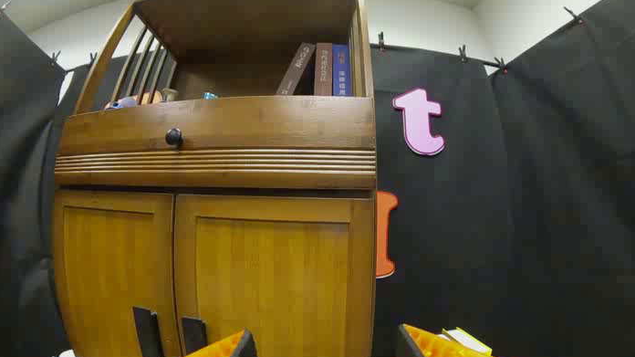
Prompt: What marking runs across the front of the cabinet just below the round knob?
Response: Several parallel horizontal grooves run across the wood.

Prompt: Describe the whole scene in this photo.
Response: A wooden cabinet with two lower doors, a drawer with a round dark knob and an open shelf on top stands in front of black cloth hung up with clips. A few books and some small items sit on the shelf, and a pink letter t and an orange letter-like shape are on the black backdrop. Two orange gripper tips show at the bottom edge.

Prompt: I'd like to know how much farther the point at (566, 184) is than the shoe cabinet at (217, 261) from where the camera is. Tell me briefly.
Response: Estimated 36.9 cm.

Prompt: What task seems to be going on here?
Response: Possibly a gripper approaching a wooden cabinet

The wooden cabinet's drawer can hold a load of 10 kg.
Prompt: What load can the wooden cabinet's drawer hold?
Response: 10 kg

